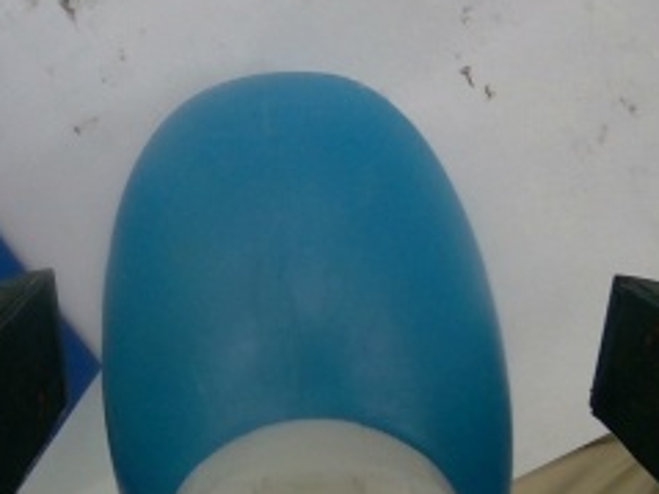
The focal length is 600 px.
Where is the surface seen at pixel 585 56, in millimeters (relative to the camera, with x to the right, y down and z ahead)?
(90, -68, 224)

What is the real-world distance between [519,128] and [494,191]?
25mm

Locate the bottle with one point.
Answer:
[304,327]

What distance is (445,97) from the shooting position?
22.3 cm

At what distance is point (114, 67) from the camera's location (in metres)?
0.210

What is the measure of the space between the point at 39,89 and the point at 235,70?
7.2 centimetres

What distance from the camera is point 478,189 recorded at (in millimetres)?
234

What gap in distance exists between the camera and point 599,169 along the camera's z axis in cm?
23.7

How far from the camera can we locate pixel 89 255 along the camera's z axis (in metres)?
0.227

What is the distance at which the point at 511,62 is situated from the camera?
0.728 ft

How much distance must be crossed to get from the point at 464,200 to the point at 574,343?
0.079 m

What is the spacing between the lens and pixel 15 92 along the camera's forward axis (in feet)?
0.683

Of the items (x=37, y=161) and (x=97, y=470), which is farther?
(x=97, y=470)

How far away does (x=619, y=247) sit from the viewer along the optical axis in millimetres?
246

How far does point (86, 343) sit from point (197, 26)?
132 millimetres

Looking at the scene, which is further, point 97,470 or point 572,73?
point 97,470

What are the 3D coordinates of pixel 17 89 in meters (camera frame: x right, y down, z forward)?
(-0.114, -0.057, 0.208)

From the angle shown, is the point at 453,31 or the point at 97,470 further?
the point at 97,470
